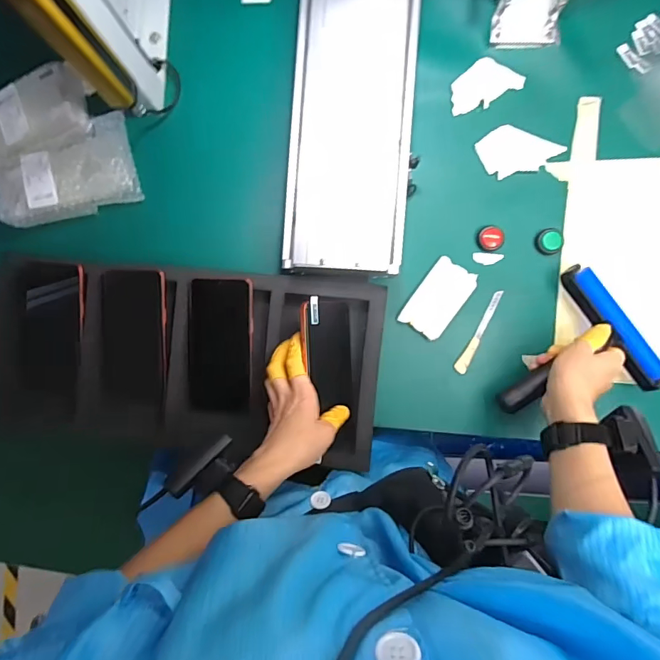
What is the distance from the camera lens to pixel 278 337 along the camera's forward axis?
51.6 centimetres

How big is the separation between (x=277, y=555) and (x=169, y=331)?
327 mm

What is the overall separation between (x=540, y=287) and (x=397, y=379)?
0.207 m

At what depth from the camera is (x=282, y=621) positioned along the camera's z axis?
20.6 centimetres

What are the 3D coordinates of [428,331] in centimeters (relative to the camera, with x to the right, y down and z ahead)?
(11.9, 0.2, 55.9)

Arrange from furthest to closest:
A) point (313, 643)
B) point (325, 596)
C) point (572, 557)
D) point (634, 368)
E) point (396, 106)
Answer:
point (634, 368)
point (396, 106)
point (572, 557)
point (325, 596)
point (313, 643)

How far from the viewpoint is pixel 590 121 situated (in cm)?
55.5

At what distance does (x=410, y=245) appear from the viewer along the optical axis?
1.846ft

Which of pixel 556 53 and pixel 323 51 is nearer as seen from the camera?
pixel 323 51

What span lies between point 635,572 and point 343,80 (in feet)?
1.709

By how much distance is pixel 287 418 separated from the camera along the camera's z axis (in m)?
0.435

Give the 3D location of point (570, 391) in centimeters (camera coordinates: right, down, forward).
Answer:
(23.9, 6.3, 46.6)

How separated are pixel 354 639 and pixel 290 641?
3.0 centimetres

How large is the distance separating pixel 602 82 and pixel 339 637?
64.4 cm

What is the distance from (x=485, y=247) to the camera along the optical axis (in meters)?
0.563

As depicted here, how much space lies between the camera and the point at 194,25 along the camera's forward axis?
0.552 metres

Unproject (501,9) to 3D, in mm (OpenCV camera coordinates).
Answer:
(198, -378, 539)

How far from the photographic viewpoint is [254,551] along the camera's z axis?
0.269 m

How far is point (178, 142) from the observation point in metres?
0.572

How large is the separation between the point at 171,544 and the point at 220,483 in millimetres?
61

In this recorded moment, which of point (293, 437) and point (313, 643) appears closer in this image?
point (313, 643)

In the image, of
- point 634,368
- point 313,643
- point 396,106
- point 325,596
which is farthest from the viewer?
point 634,368

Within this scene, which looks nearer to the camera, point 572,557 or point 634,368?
point 572,557
